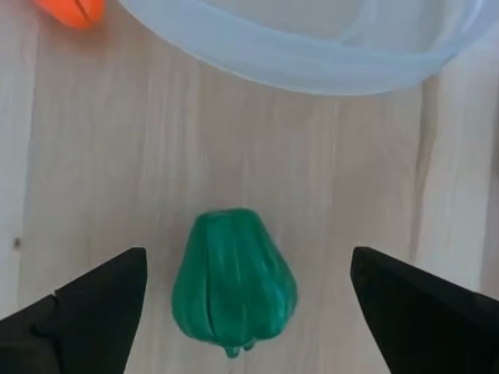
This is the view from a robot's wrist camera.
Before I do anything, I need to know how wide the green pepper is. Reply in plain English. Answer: Around 4.8 cm across.
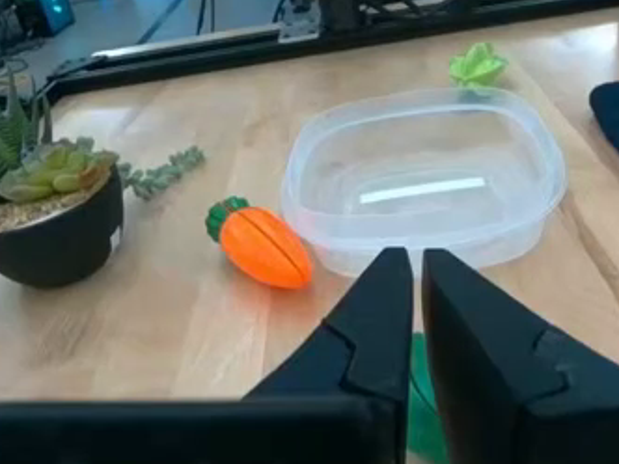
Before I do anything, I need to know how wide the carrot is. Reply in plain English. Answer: Around 3.8 cm across.
